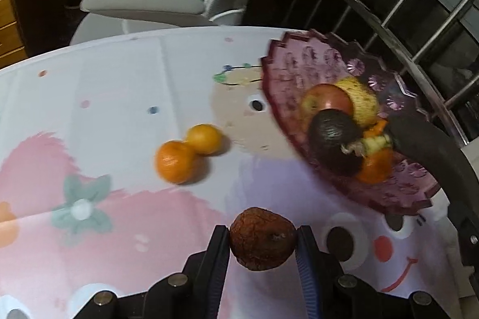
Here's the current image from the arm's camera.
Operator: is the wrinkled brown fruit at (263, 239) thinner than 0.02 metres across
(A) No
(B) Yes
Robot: (A)
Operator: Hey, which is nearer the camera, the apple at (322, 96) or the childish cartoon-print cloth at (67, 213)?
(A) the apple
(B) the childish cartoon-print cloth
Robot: (B)
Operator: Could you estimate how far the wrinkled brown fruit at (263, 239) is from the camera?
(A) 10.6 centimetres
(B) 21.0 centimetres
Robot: (A)
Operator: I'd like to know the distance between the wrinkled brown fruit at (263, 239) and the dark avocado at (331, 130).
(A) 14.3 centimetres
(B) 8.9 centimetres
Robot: (A)
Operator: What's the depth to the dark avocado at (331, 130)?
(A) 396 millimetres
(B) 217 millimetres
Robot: (B)
